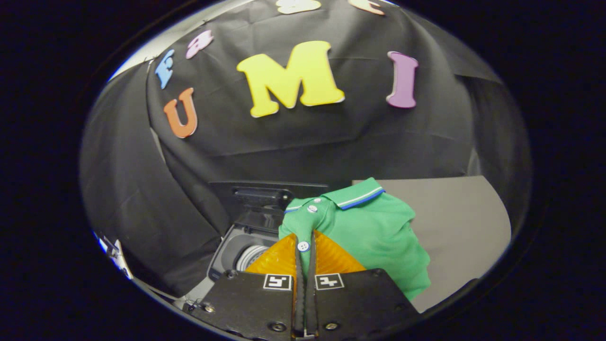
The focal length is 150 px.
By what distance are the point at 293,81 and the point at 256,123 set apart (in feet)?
0.834

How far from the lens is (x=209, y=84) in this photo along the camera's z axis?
48.9 centimetres

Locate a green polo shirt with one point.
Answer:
(373, 237)

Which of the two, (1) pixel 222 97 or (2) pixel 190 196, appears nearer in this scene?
(1) pixel 222 97

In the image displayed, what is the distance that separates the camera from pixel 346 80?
0.441 m

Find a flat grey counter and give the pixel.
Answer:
(464,222)

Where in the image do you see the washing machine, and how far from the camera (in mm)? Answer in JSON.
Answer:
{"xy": [236, 246], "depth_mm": 454}

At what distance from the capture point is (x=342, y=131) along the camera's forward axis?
0.568 meters

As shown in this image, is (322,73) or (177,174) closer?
(322,73)

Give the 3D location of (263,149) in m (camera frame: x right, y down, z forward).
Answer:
(-0.197, -0.119, 0.660)

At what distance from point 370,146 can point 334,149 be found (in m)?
0.152

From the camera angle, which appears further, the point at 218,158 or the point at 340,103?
the point at 218,158

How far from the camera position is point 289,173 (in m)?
0.718

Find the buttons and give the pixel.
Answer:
(304,246)

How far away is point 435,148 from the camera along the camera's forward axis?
515 millimetres

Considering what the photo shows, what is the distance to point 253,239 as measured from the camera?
467 mm

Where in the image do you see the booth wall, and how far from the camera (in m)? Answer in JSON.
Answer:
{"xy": [293, 141], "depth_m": 0.620}

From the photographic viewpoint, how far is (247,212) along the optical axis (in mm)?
449

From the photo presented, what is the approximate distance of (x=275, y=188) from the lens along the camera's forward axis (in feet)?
1.175

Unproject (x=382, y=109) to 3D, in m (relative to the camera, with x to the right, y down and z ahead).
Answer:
(0.288, -0.276, 0.485)

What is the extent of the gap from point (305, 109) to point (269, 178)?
423mm

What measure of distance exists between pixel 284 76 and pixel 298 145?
1.083 feet
